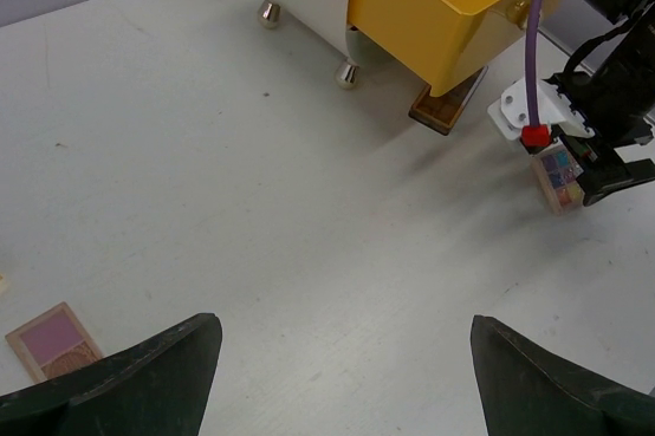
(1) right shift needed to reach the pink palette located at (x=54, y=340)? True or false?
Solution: False
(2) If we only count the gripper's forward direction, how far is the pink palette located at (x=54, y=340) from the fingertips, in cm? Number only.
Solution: 9.9
